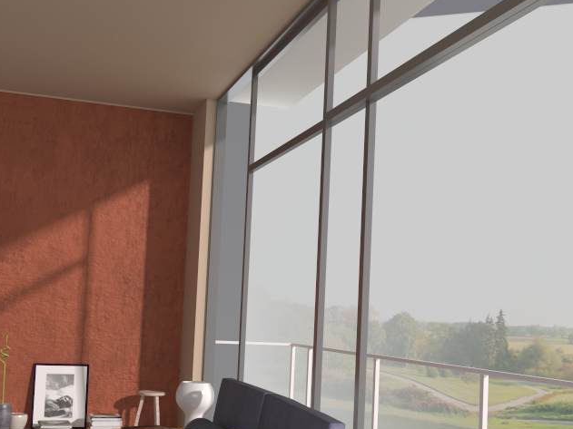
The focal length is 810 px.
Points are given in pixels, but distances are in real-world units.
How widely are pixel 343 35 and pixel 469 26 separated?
2.41 meters

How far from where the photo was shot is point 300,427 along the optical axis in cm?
311

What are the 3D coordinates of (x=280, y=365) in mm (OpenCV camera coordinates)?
(-195, 4640, 24406)

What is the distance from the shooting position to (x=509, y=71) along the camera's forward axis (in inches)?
908

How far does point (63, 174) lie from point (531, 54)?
60.9 feet

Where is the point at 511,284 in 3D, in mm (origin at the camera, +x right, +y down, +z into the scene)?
(6265, 1945, 22224)

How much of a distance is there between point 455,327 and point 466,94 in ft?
22.1

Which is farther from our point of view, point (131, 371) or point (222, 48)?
point (131, 371)

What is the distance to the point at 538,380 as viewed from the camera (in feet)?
11.9

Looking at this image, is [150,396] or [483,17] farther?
[150,396]

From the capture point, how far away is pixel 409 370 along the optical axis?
22918mm

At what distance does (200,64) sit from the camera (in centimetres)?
609

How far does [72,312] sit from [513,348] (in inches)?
679

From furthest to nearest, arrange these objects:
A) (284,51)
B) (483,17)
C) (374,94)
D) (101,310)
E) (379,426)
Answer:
(379,426) > (101,310) > (284,51) > (374,94) > (483,17)

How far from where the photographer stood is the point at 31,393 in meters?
6.85

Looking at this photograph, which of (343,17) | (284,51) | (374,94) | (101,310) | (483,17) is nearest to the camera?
(483,17)

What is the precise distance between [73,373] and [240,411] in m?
3.45

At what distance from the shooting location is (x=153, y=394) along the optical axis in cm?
682

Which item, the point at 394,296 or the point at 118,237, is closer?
the point at 118,237

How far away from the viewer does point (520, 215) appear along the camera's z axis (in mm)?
22394

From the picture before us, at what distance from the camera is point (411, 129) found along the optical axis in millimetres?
23898

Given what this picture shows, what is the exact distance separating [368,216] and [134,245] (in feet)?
12.6

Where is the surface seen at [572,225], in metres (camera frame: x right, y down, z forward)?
(7.80, 0.30, 21.85)
